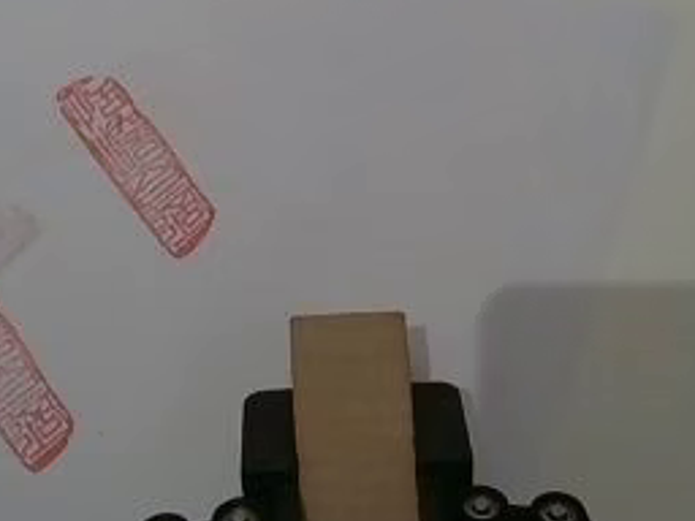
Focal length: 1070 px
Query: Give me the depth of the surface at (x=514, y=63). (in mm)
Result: 200 millimeters
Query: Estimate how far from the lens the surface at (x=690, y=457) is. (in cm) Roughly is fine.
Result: 19 centimeters
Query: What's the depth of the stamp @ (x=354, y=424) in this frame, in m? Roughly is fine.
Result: 0.16 meters
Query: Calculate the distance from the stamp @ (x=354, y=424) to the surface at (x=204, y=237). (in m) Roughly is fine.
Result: 0.05 meters
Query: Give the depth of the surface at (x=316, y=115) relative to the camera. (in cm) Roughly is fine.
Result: 20 centimeters
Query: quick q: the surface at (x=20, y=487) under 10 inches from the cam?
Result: yes
